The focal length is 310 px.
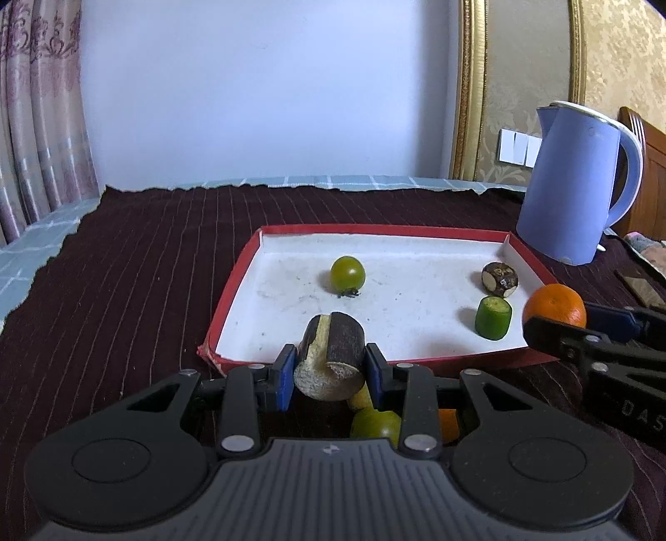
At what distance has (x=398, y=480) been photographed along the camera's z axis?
0.05 m

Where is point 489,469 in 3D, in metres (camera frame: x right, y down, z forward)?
(0.032, 0.039, 0.048)

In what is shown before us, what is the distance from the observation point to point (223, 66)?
0.70m

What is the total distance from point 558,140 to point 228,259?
0.47 meters

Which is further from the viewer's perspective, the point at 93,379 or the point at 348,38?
the point at 348,38

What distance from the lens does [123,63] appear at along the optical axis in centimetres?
66.2

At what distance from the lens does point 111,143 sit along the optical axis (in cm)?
81.8

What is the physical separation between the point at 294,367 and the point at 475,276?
0.881 ft

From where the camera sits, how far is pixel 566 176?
1.055 feet

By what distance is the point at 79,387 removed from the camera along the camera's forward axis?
18.5 centimetres

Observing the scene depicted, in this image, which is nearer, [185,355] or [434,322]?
[185,355]

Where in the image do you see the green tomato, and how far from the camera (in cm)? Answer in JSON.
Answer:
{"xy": [348, 273], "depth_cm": 28.5}

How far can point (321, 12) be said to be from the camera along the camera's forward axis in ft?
2.00

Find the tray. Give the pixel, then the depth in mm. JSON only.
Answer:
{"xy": [233, 300], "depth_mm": 258}

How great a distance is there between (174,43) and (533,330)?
105.7 cm

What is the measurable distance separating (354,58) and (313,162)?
0.33 m

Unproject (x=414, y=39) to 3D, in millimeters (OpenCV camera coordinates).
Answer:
(228, -639, 636)

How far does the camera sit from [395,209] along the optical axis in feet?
1.59

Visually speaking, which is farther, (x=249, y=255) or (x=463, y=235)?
(x=463, y=235)
